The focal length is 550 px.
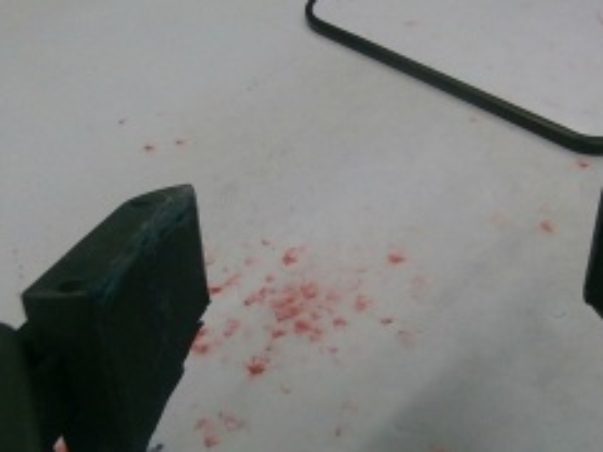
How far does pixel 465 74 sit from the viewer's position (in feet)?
0.65

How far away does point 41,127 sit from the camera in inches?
9.43

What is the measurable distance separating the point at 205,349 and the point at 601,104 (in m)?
0.15

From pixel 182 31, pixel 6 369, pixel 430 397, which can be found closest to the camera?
pixel 6 369

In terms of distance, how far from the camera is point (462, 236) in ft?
0.52

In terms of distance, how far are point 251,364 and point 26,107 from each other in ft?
0.56

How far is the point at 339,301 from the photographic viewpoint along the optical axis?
0.15 metres

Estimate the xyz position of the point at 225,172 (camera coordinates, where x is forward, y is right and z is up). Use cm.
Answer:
(19.8, -2.6, 1.8)

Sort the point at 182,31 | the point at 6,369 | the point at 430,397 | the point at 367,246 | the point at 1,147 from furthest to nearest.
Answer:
the point at 182,31
the point at 1,147
the point at 367,246
the point at 430,397
the point at 6,369

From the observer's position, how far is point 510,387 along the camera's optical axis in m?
0.13

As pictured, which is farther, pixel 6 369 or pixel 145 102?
pixel 145 102

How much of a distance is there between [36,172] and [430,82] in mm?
153

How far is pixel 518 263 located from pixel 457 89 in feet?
0.25

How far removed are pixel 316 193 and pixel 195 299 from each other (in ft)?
0.28

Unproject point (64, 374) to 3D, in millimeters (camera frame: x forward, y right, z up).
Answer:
(75, -31, -20)

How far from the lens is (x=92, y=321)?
0.07 metres

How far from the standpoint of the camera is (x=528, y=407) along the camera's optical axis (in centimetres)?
12.2

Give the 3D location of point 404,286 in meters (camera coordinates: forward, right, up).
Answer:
(0.151, 0.029, -0.017)

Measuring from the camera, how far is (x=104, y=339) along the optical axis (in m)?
0.07

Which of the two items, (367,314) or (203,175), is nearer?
(367,314)

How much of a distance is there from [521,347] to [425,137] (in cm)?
8.4

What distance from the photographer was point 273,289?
161mm
